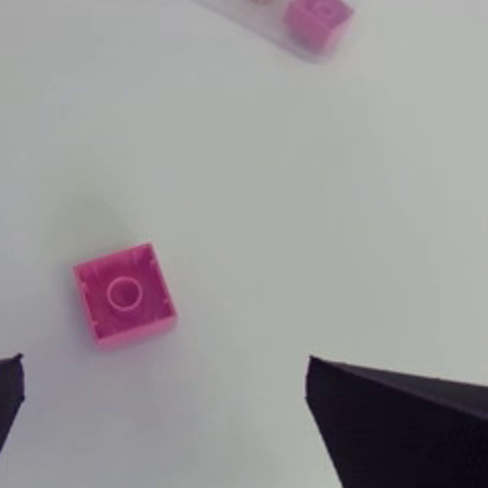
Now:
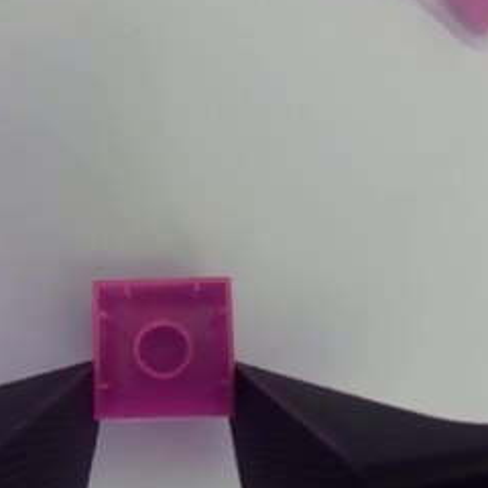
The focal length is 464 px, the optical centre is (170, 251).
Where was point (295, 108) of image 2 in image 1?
[184, 139]
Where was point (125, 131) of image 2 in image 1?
[73, 175]
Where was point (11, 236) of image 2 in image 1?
[10, 255]
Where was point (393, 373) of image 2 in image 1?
[281, 294]
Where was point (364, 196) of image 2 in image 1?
[239, 186]
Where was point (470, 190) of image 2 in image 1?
[320, 166]
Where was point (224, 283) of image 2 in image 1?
[149, 246]
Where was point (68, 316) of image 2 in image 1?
[57, 297]
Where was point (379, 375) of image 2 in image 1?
[271, 297]
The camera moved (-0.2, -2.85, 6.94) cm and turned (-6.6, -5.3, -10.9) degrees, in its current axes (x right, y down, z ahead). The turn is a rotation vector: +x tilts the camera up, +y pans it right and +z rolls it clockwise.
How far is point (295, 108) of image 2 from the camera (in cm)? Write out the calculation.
In image 1: (184, 139)
Lens distortion: too large to triangulate
Depth ~ 14.5 cm
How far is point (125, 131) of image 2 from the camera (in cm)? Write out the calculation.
In image 1: (73, 175)
Lens distortion: small
With the camera's turn undone = (73, 175) rotated by (6.6, 5.3, 10.9) degrees = (136, 107)
Parallax in y = 107 - 131 = -24 px
Pixels from centre = 107 - 251 = -144 px
Depth = (focal length * move down - pixels from centre * move ahead) / parallax = (464 * (-2.85) - (-144) * 6.94) / (-24) = (-1322.4 - (-999.36)) / (-24) = -323.04 / (-24) = 13.5 cm
